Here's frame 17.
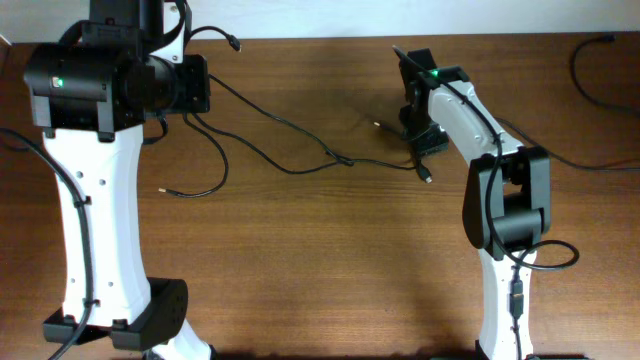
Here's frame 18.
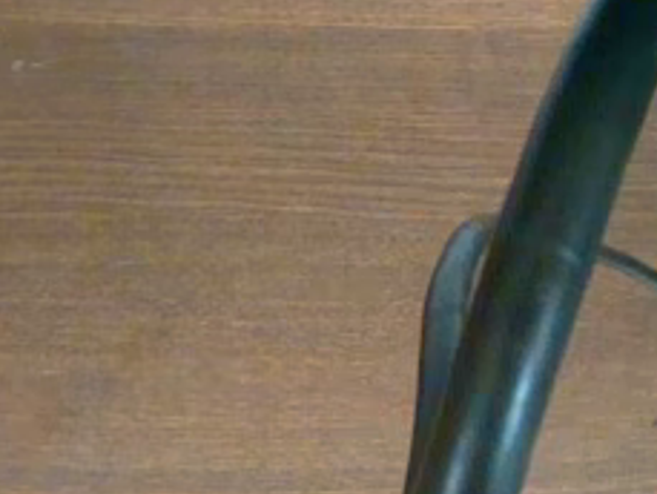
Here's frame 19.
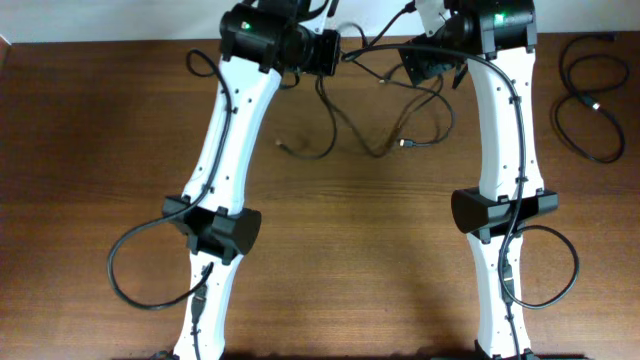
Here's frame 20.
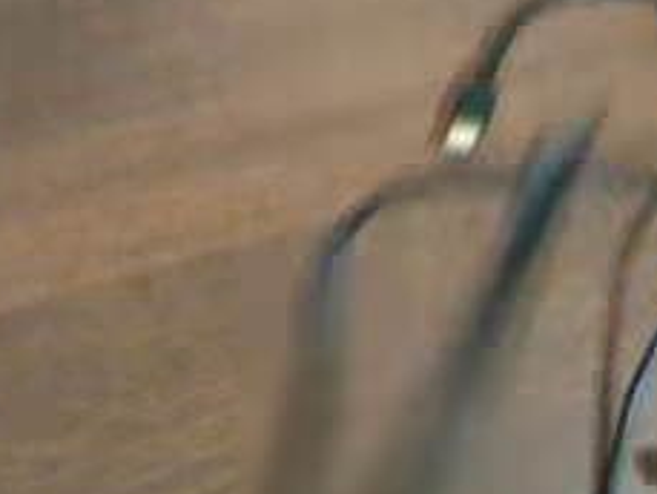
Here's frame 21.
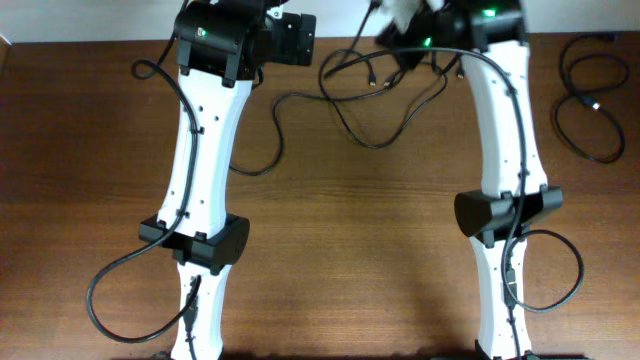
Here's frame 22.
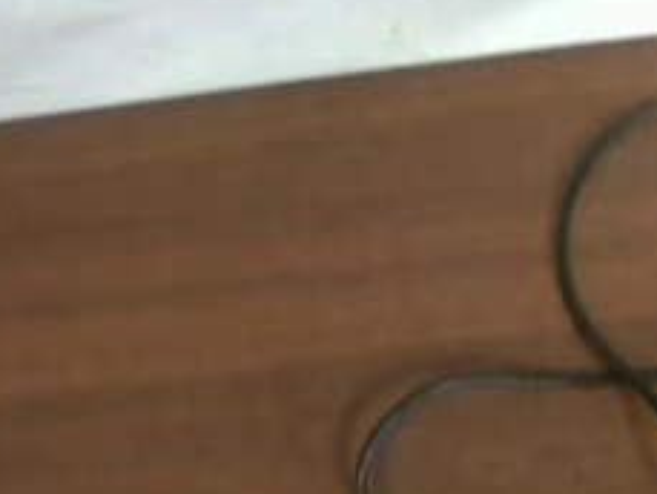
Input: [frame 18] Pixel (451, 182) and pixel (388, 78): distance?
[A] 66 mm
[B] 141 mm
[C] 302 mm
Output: [A]
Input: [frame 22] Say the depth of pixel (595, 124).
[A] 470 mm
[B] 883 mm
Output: [A]
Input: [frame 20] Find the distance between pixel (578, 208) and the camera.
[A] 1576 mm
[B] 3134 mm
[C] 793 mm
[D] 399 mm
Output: [D]
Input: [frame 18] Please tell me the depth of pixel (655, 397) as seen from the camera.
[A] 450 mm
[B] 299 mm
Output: [A]
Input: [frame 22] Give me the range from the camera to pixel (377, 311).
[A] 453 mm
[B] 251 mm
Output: [A]
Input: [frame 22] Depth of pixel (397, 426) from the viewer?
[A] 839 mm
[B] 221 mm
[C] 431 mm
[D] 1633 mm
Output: [C]
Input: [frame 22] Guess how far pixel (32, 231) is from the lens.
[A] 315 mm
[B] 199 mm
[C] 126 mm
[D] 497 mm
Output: [D]
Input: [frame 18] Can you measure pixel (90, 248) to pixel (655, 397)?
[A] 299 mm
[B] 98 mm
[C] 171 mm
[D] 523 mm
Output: [A]
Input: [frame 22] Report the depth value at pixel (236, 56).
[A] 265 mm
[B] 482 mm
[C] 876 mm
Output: [B]
